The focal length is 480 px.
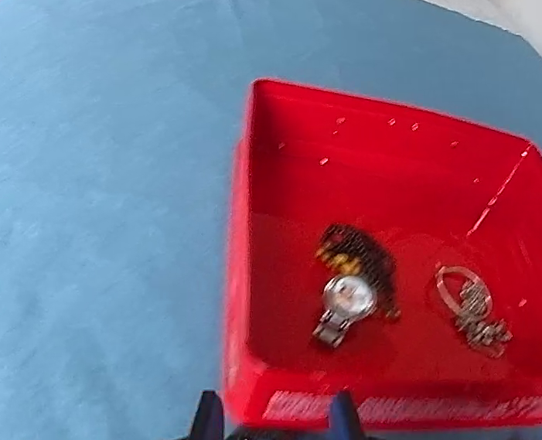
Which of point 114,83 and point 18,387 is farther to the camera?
point 114,83

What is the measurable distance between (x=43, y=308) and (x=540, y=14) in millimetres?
1151

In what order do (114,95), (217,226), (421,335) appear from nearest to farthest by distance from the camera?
1. (421,335)
2. (217,226)
3. (114,95)

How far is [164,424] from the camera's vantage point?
0.712 feet

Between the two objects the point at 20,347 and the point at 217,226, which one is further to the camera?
the point at 217,226

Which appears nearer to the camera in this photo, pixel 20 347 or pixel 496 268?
pixel 20 347

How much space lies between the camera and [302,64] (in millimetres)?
503

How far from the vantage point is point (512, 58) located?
74.9 centimetres

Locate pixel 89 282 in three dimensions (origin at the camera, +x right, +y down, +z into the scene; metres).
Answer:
(-0.108, 0.035, 0.266)

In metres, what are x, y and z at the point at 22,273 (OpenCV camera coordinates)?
(-0.152, 0.028, 0.262)

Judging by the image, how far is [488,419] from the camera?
0.232m

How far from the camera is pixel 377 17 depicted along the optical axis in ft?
2.259

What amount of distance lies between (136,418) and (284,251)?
0.143 m

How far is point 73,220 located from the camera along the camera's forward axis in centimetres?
29.7

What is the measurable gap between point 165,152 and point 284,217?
10.7 cm

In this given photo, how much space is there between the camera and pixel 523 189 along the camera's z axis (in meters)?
0.369

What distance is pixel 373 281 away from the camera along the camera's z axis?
28.2 cm

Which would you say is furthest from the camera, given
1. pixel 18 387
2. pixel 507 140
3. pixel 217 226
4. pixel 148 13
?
pixel 148 13

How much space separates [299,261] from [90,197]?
150mm

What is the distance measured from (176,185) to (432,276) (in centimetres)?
19.2

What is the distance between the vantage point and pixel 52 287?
26.0cm

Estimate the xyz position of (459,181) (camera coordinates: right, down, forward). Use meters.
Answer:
(0.166, -0.038, 0.398)

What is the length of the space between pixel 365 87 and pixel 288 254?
0.268m
